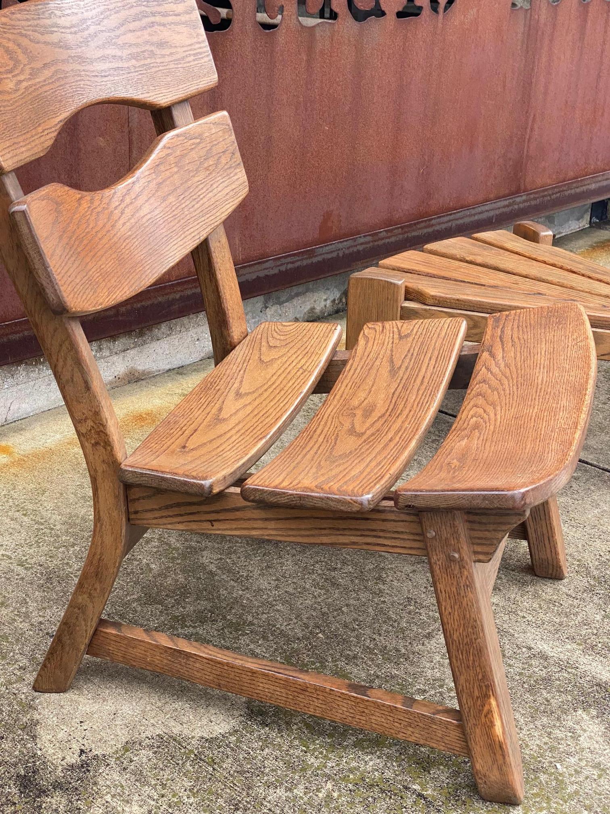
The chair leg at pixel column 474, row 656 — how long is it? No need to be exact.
Estimated 33cm.
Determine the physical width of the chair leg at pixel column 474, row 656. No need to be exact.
Maybe 6cm.
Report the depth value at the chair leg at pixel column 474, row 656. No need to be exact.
Depth: 151cm.
